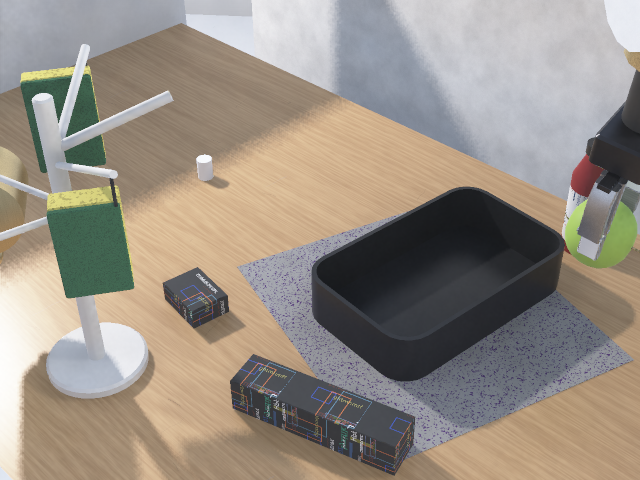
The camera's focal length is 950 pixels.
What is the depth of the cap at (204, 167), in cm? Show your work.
Real span ≈ 3.5 cm
Opposite edges: (203, 155), (206, 180)
Span in pixels = √((206 − 203)² + (180 − 155)²) = 25 px
Depth = focal length × real span ÷ span in pixels = 950 × 3.5 ÷ 25 = 133.0 cm
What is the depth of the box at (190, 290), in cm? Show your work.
Real span ≈ 7.1 cm
Opposite edges: (176, 276), (216, 317)
Span in pixels = √((216 − 176)² + (317 − 276)²) = 57 px
Depth = focal length × real span ÷ span in pixels = 950 × 7.1 ÷ 57 = 118.3 cm
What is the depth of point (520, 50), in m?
1.468
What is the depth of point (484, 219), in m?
1.214
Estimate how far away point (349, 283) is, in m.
1.144
